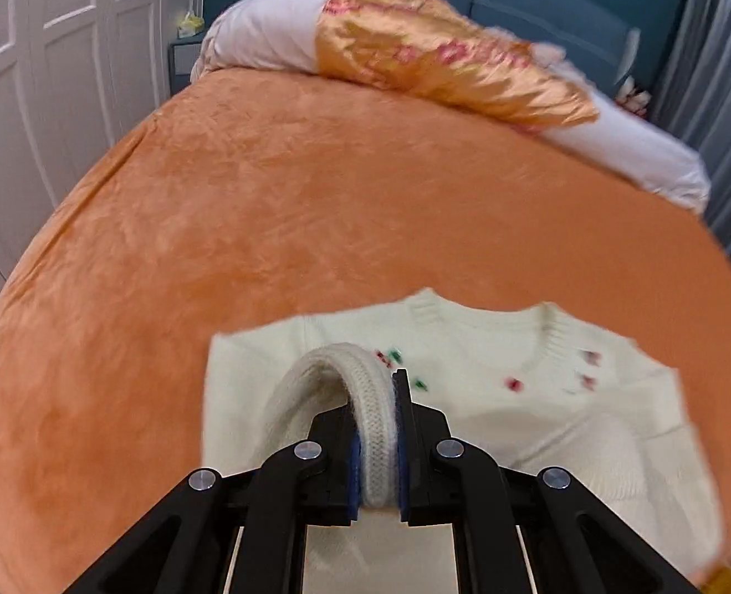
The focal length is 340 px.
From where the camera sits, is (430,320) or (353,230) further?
(353,230)

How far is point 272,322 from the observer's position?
0.301m

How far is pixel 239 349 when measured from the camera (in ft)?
0.853

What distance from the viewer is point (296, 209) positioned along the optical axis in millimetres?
400

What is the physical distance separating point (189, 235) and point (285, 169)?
17.2 centimetres

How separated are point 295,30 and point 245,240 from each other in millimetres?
649

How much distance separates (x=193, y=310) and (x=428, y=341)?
8.50 inches

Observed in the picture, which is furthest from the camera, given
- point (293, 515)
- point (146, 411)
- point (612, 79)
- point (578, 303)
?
point (612, 79)

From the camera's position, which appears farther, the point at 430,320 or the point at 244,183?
the point at 244,183

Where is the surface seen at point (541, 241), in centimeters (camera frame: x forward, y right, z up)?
(44.5, 25.3, 8.0)

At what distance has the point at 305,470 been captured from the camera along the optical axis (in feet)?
0.232

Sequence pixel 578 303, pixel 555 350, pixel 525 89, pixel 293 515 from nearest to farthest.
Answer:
pixel 293 515, pixel 555 350, pixel 578 303, pixel 525 89

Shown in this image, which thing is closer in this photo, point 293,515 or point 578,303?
point 293,515

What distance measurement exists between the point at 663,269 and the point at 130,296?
851 mm

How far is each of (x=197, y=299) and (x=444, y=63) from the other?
738 millimetres

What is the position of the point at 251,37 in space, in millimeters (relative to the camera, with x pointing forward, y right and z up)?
(652, -299, 656)

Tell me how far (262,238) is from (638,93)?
7.189ft

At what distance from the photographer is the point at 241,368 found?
0.816 feet

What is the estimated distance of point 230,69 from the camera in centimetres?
71.0

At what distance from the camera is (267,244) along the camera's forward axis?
35.9 centimetres

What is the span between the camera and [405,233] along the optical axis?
40.5 cm

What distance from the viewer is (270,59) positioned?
27.64 inches

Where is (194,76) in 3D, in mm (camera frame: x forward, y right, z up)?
(757, -509, 642)
